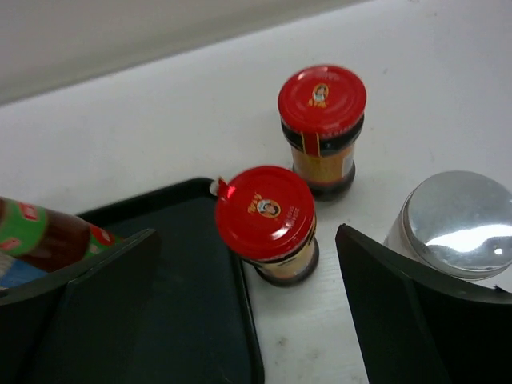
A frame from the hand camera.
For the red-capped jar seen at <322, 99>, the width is 59 mm.
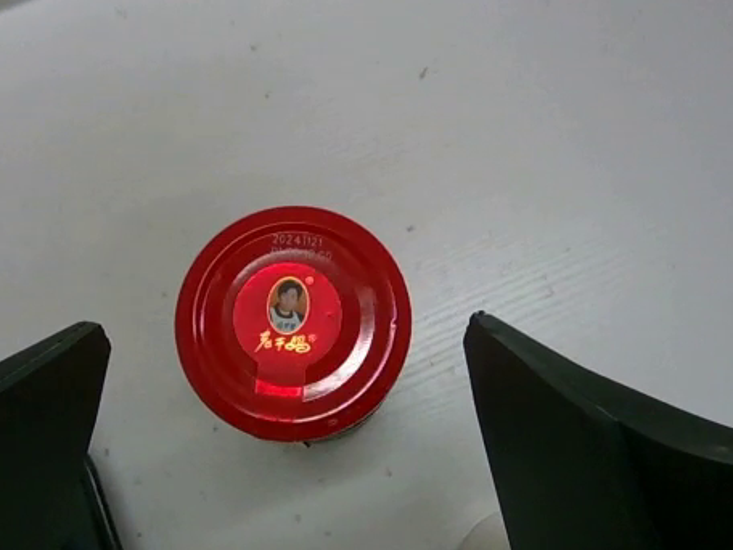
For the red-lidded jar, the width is 65 mm.
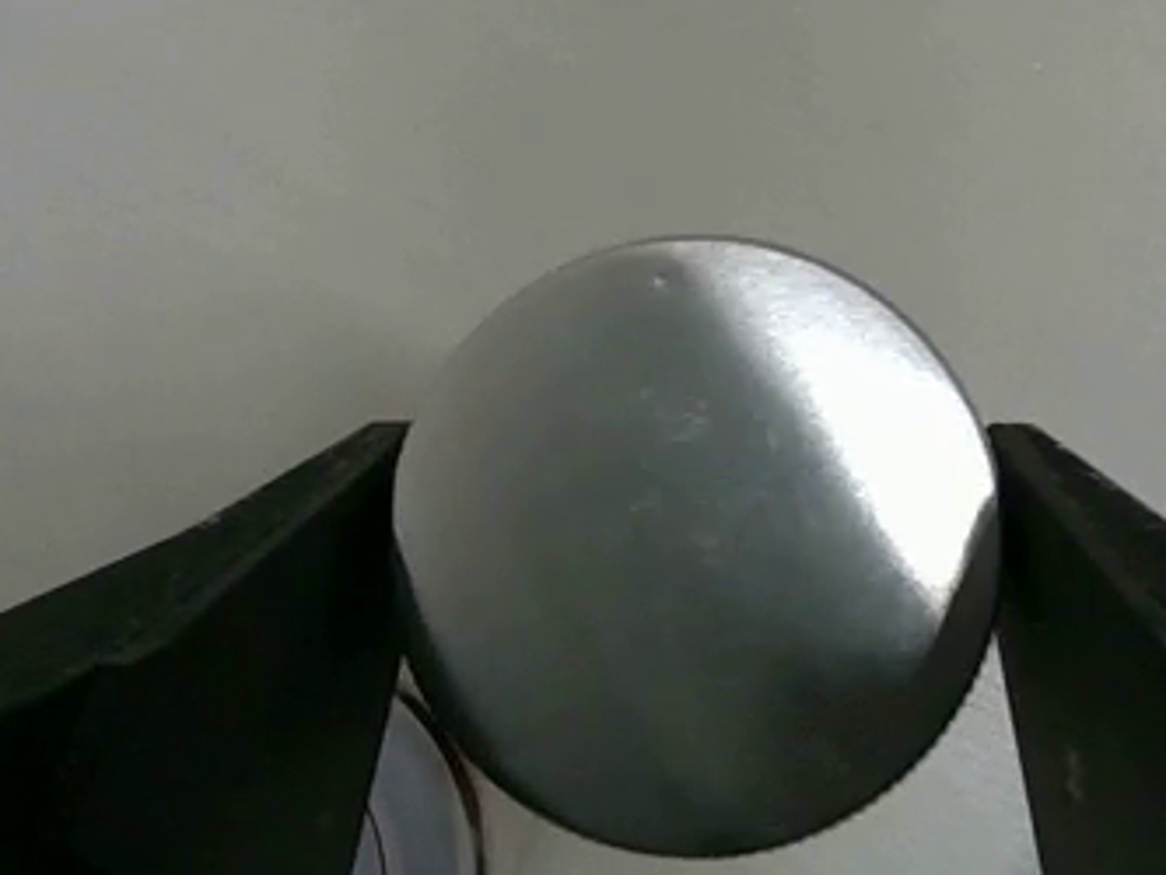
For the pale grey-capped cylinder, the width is 53 mm.
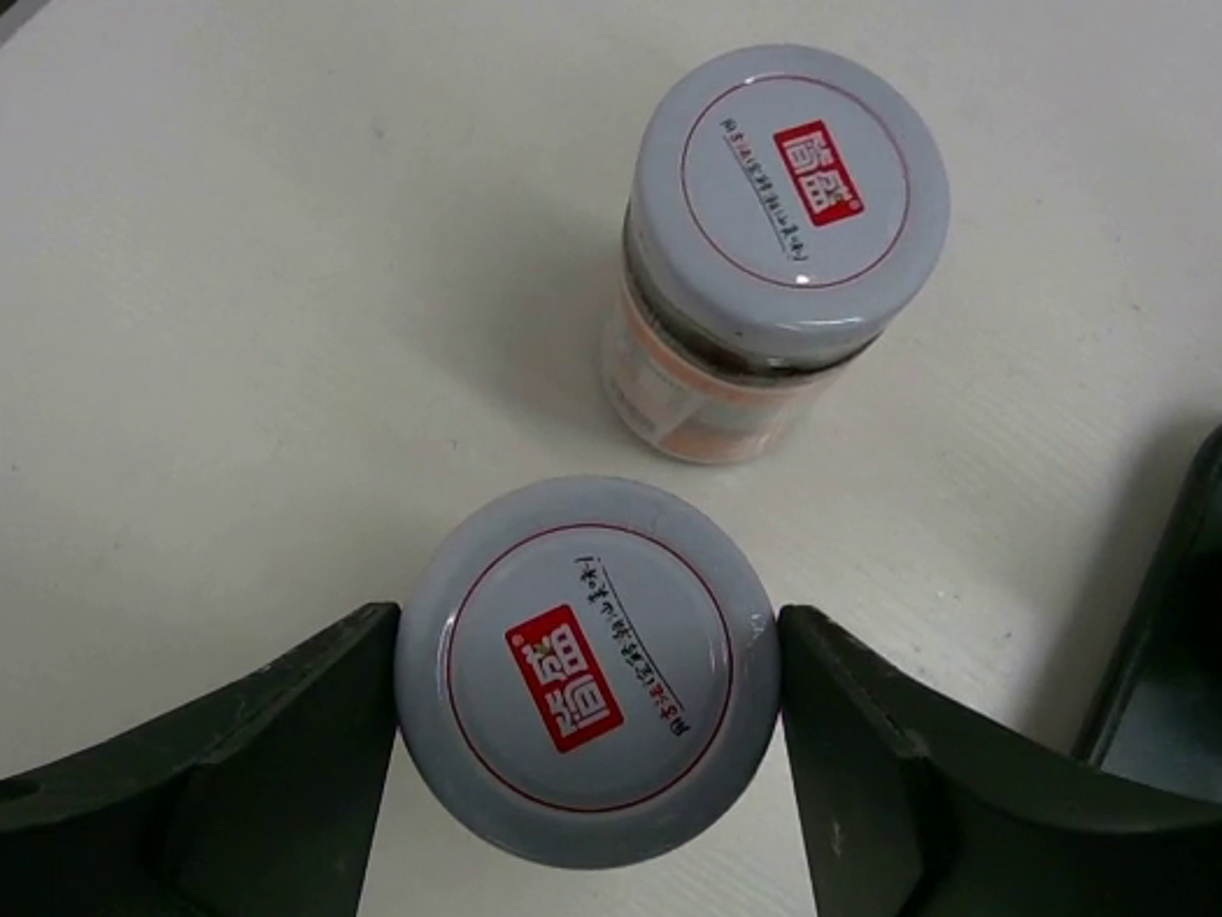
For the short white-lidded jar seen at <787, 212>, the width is 60 mm.
